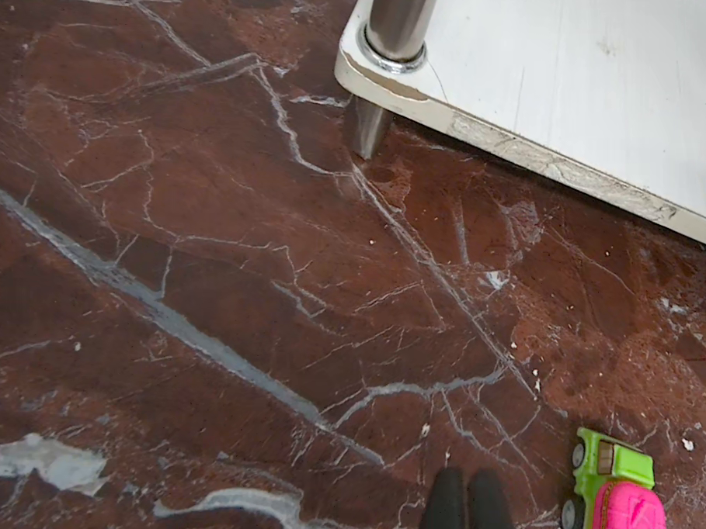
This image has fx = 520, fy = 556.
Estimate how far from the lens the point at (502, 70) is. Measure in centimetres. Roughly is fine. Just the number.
23
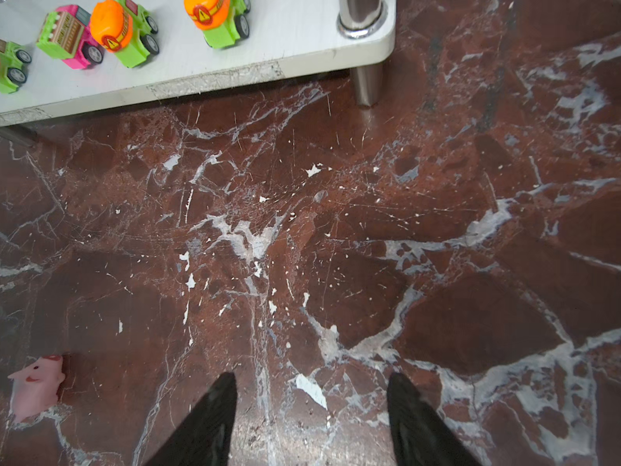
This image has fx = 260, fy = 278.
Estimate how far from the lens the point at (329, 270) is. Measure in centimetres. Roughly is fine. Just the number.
20
